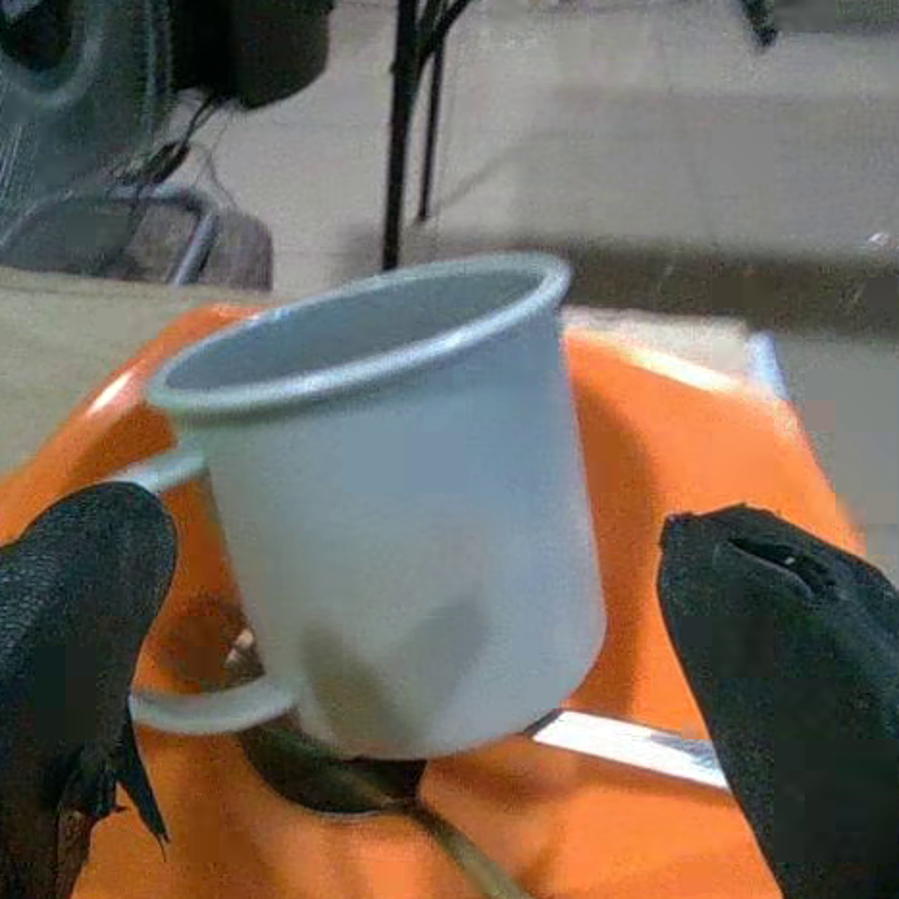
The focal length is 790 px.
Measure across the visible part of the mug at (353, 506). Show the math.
Actual span ≈ 11.2 cm
Edges: (331, 293), (379, 757)
Span in the image = sqrt((379 - 331)^2 + (757 - 293)^2) = 466 px
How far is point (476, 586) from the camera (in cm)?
15.3
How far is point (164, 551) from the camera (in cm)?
9.9
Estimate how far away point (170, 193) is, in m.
0.863
